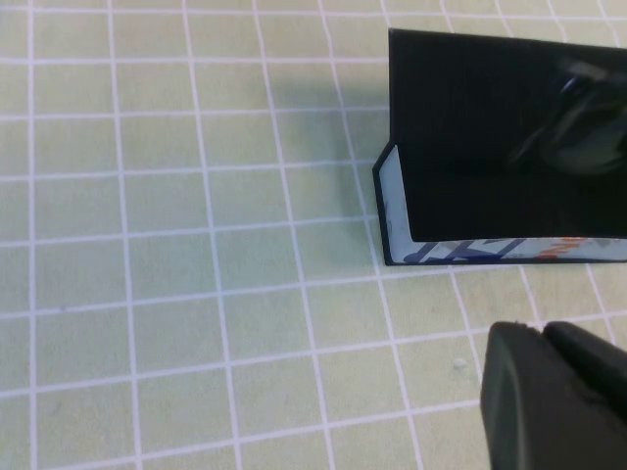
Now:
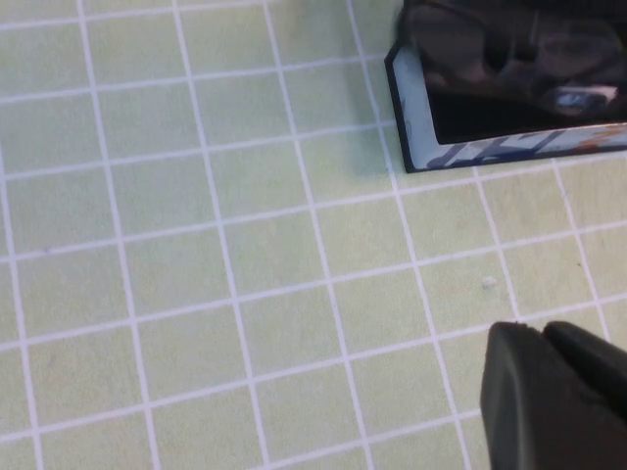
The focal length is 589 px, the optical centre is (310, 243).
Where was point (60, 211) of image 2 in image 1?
[79, 274]
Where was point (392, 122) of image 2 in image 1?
[376, 217]
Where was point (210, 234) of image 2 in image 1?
[210, 303]
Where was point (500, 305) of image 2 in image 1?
[469, 385]
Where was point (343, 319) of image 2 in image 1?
[325, 388]
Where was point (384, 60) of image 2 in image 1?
[372, 168]
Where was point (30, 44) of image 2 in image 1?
[70, 133]
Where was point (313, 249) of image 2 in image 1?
[302, 322]
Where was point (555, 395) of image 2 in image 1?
on the gripper
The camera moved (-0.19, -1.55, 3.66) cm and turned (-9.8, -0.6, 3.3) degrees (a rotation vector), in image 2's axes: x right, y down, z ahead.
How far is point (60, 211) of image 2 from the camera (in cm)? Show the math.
Match in image 1: (79, 274)
Lens distortion: small
Corrected for the turn = (79, 274) rotated by (9.8, 0.6, -3.3) degrees = (85, 186)
Shift in x = 85 - 60 = 25 px
Pixels from centre = 85 - 310 = -225 px
Depth = (focal length * move right - pixels from centre * move ahead) / shift = (589 * (-0.19) - (-225) * 3.66) / 25 = (-111.91 - (-823.5)) / 25 = 711.59 / 25 = 28.5 cm
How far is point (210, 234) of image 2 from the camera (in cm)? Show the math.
Match in image 1: (210, 303)
Lens distortion: small
Corrected for the turn = (210, 303) rotated by (9.8, 0.6, -3.3) degrees = (217, 207)
Shift in y = 207 - 234 = -27 px
Pixels from centre = 207 - 243 = -36 px
Depth = (focal length * move down - pixels from centre * move ahead) / shift = (589 * (-1.55) - (-36) * 3.66) / (-27) = (-912.95 - (-131.76)) / (-27) = -781.19 / (-27) = 28.9 cm
